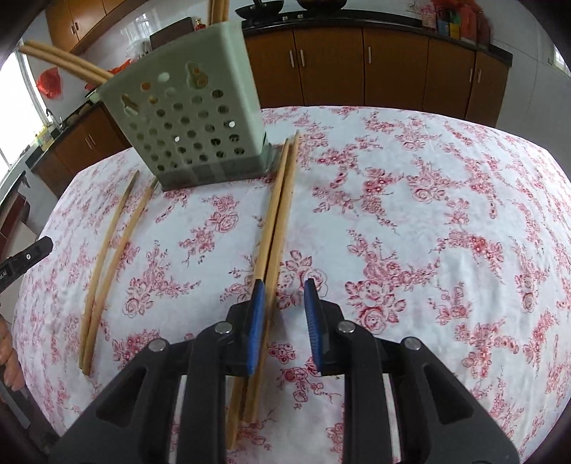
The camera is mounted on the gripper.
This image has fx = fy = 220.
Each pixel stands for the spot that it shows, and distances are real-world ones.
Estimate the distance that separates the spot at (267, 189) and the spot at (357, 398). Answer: 6.6 in
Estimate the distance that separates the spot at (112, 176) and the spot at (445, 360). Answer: 18.3 in
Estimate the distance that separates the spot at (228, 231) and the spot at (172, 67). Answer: 5.3 in
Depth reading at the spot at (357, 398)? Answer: 1.8 in
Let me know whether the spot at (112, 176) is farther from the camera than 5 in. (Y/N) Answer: Y
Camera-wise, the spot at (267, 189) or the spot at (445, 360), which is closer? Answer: the spot at (445, 360)
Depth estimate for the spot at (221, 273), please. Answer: 5.8 in
